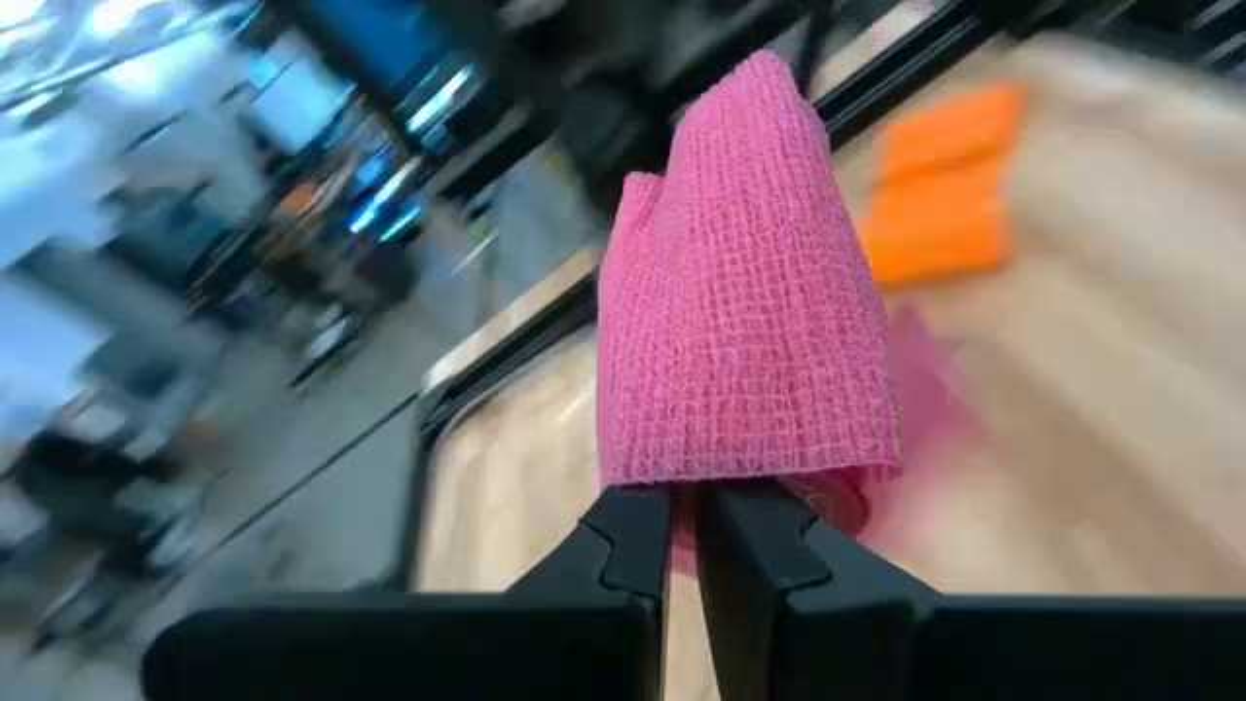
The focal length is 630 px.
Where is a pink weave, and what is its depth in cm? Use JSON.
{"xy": [746, 392], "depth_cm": 9.2}
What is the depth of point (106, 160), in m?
4.019
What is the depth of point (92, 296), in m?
4.163
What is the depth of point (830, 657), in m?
0.050
